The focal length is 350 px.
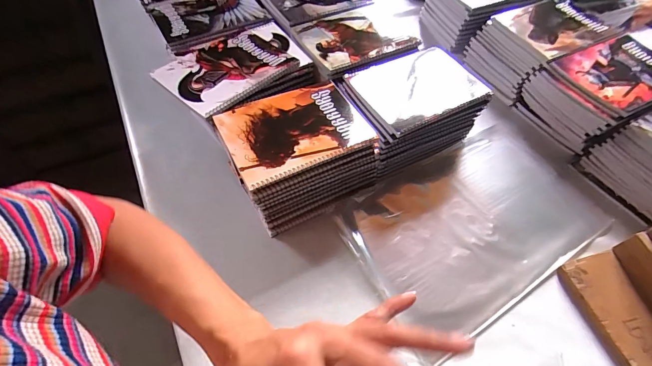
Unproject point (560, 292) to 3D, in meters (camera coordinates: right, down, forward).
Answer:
(0.329, 0.154, 0.483)

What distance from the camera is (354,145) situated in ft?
1.634

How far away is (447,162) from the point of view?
0.612 meters

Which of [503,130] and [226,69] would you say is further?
[503,130]

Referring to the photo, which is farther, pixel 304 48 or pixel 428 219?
pixel 304 48

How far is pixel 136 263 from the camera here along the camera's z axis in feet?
0.890

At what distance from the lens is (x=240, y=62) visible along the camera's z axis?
0.583 meters

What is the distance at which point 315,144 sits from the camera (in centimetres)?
48.6

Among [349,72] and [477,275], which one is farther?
[349,72]

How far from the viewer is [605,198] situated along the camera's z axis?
57.2 cm

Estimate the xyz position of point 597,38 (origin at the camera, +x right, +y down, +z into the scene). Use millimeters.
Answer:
(510, -272, 647)

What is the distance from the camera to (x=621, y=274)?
1.600 ft

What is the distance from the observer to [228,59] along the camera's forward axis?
0.586 m

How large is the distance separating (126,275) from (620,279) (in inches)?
24.08

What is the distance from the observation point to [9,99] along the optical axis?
4.616 ft

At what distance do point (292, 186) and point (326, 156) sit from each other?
63 millimetres

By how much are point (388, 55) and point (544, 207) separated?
36.7 cm

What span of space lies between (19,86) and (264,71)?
1444 mm

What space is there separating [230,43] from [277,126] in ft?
0.725

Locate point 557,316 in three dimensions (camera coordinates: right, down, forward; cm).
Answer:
(31.3, 18.0, 46.7)

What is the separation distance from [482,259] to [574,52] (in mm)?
421

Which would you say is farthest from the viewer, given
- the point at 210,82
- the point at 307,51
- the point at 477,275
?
the point at 307,51

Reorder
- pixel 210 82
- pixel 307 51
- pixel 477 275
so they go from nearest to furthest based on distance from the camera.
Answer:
pixel 477 275
pixel 210 82
pixel 307 51
